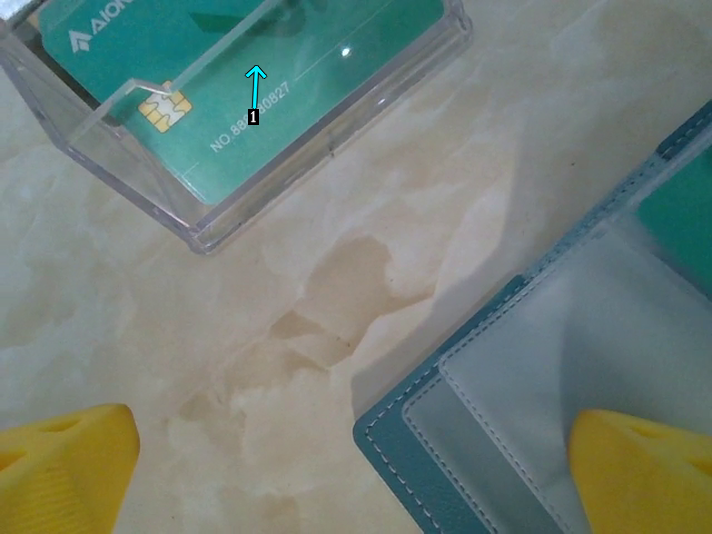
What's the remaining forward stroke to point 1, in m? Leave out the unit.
0.051
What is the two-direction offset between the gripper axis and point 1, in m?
0.024 left, then 0.070 up
